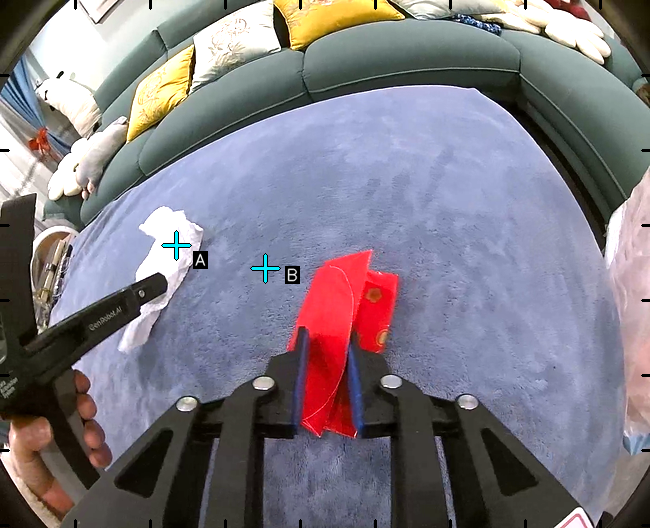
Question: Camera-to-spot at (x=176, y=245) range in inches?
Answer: 7.6 inches, roughly.

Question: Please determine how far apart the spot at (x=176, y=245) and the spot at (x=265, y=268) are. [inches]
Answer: Just about 3.7 inches.

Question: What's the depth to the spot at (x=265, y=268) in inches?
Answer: The depth is 6.8 inches.

